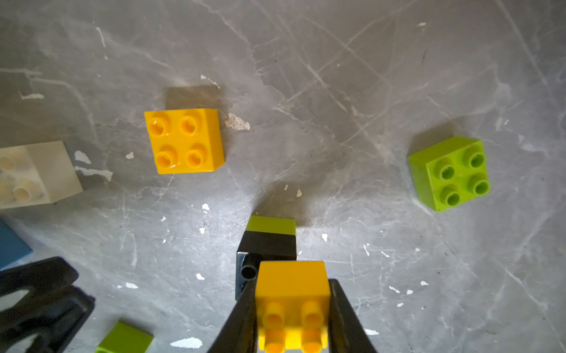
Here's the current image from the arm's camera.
Input: If the wrist camera rolled 180 degrees about its lens axis, on which side of the yellow brick at (x=183, y=131) would the green brick at (x=449, y=171) appear, right or left?
Output: left
Input: If a rail moved the gripper sideways until it reached the green brick at (x=449, y=171), would it carry the gripper right or left in the camera image?
Output: right
